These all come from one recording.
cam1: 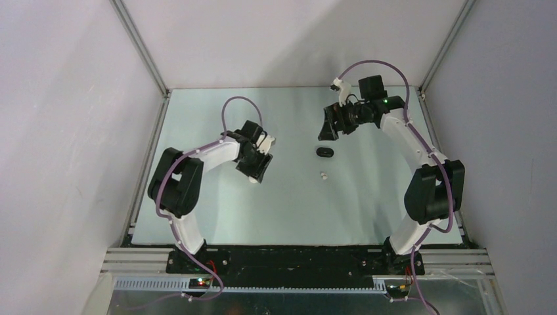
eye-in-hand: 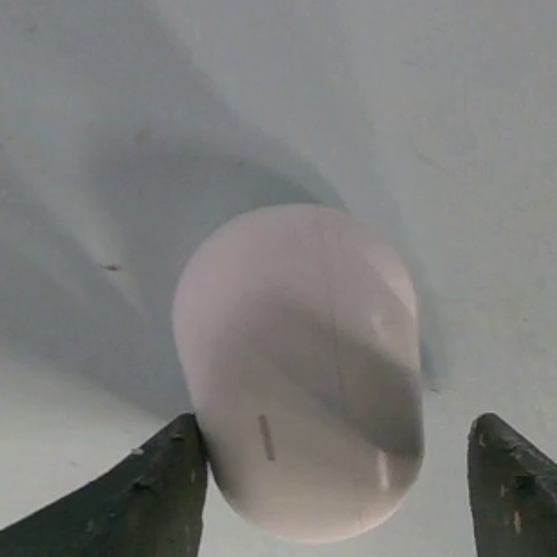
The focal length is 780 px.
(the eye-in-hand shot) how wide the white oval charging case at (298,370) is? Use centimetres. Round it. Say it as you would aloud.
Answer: Four centimetres
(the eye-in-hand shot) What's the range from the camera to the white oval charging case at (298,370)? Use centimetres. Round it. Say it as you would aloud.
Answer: Thirteen centimetres
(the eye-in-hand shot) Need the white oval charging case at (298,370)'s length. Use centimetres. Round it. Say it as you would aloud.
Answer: Six centimetres
